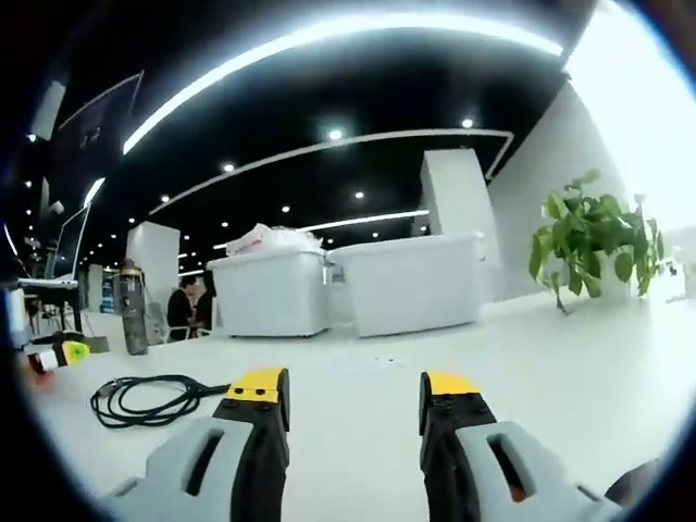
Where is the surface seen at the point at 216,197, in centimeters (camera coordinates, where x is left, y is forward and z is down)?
(280.3, 373.8, -124.7)

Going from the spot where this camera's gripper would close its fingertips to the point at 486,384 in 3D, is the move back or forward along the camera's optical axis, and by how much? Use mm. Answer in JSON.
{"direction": "forward", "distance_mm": 76}

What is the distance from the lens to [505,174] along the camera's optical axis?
3193 mm

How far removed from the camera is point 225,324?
0.702 meters

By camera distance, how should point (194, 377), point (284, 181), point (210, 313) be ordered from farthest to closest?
1. point (284, 181)
2. point (210, 313)
3. point (194, 377)

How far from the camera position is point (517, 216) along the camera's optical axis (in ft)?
10.004

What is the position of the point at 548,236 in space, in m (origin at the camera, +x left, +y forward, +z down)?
(-0.494, 0.453, -0.065)

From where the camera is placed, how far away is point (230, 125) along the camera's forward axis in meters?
2.208

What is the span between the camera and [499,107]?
2045 millimetres

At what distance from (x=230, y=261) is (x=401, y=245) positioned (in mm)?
552

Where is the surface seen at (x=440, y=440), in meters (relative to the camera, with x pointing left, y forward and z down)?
(-0.026, 0.053, 0.057)

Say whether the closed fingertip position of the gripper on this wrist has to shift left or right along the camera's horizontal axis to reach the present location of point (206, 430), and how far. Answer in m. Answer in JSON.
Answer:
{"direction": "left", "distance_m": 0.061}

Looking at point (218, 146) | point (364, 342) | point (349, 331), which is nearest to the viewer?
point (364, 342)

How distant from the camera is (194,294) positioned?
2413 millimetres

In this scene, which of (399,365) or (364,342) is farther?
(364,342)

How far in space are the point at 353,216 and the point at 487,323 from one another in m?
5.039

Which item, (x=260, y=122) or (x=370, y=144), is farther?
(x=370, y=144)

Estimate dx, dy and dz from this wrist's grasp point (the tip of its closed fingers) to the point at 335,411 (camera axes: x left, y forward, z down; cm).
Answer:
(3.8, 7.6, 10.3)

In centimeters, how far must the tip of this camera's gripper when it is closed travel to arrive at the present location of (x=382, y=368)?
23.8

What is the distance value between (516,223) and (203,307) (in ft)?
15.143

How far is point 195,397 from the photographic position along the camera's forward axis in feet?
0.647

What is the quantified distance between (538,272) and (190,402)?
73.2 centimetres

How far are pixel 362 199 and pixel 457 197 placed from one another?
2.411 meters

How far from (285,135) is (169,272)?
12.522 ft

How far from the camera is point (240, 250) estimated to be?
0.763 m

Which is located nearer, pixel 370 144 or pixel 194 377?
pixel 194 377

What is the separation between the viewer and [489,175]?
3.696m
